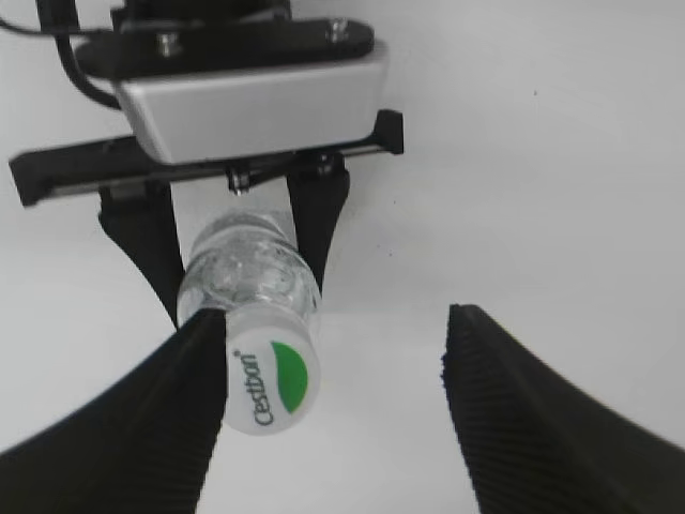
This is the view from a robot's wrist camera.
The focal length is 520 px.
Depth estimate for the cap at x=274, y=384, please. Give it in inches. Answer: 5.6 in
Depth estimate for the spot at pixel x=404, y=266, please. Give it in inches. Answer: 13.1 in
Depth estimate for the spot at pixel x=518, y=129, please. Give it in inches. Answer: 13.2 in
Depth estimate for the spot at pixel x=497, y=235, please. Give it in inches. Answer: 13.4 in
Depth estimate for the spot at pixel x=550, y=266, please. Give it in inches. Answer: 13.8 in
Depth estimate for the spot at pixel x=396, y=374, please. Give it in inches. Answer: 13.4 in
